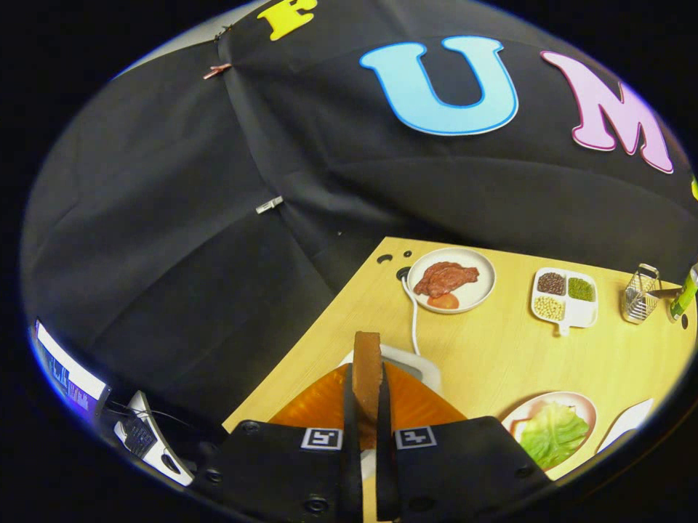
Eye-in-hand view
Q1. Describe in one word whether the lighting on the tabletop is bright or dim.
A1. Bright

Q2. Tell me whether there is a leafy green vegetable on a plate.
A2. Yes, there is.

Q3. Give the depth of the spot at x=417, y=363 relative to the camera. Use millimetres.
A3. about 232mm

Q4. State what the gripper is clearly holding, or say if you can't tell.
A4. Can't tell; only an orange-brown piece shows at the jaws

